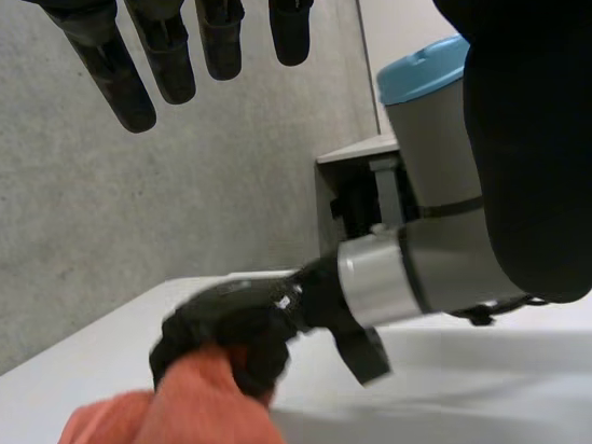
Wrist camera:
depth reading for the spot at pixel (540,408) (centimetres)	34.2
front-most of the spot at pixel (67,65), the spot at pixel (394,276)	spot at pixel (394,276)
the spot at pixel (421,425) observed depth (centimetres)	35.6
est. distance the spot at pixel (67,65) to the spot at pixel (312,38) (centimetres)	129.6
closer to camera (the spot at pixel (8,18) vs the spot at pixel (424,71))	spot at pixel (424,71)
